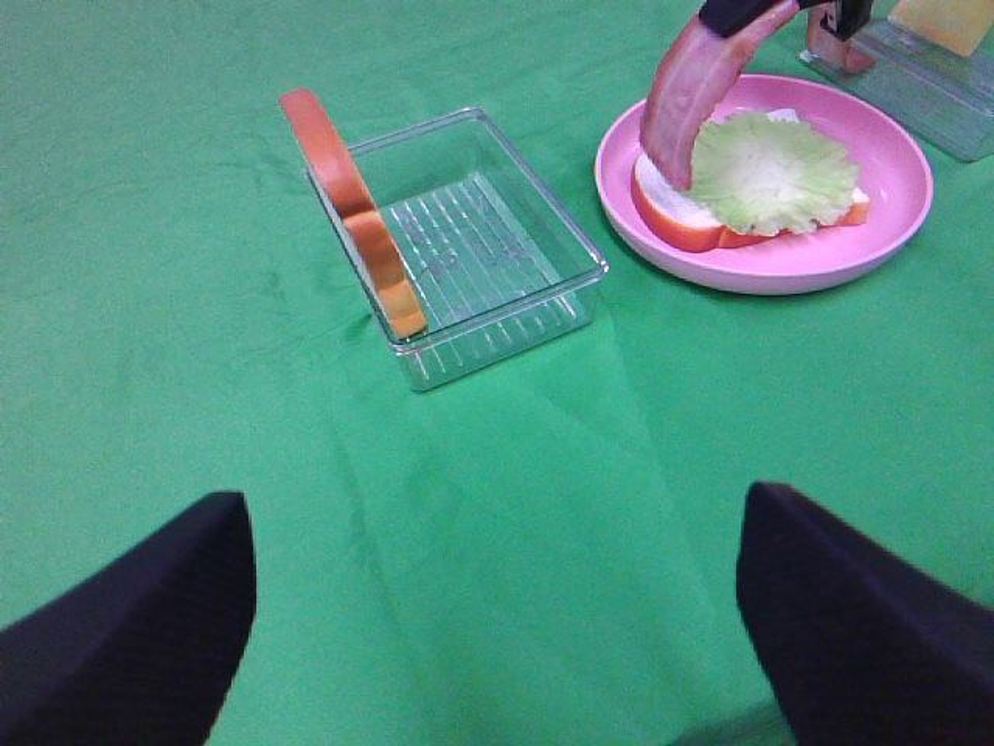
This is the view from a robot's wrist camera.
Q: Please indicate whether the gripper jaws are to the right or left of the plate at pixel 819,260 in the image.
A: Left.
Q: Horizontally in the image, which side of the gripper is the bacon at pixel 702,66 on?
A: Right.
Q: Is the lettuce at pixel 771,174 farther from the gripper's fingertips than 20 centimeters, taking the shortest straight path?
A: Yes.
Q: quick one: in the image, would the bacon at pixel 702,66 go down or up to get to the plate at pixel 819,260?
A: Down.
